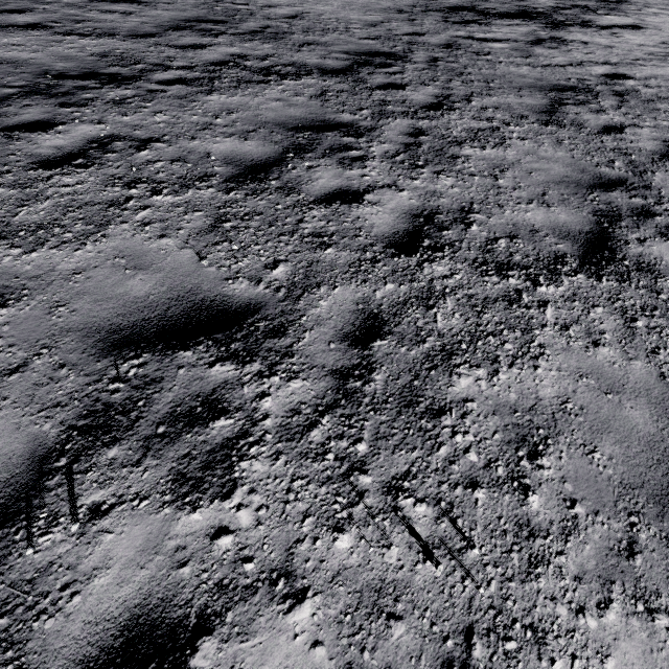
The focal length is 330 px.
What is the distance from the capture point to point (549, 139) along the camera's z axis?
563cm

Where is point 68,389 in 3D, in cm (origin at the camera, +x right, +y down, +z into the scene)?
(-180, 37, 226)

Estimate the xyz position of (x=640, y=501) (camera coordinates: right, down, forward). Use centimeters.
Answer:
(198, 108, 217)

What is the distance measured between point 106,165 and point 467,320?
437 cm

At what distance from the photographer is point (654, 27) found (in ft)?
39.0

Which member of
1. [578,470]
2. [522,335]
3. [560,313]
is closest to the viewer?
[578,470]

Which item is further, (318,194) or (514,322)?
(318,194)

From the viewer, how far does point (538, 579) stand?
1867mm

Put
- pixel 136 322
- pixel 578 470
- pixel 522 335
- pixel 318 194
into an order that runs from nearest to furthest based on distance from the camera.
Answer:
pixel 578 470, pixel 136 322, pixel 522 335, pixel 318 194

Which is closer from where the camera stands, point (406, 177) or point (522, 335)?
point (522, 335)

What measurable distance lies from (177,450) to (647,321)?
4.20 metres

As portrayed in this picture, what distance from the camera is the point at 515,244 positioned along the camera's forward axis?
12.2ft

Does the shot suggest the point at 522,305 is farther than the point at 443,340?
Yes

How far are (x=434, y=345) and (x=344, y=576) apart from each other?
5.67 ft

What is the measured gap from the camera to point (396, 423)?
232 cm

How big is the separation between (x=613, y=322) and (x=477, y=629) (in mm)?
2856

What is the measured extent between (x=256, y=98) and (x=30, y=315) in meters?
4.86

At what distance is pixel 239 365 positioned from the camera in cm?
248

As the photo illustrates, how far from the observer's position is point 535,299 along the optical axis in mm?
3213

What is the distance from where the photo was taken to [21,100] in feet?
15.5

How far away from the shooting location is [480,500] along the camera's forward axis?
208 cm

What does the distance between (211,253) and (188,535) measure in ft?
7.65

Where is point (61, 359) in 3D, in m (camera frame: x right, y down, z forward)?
(-1.95, 0.18, 2.39)
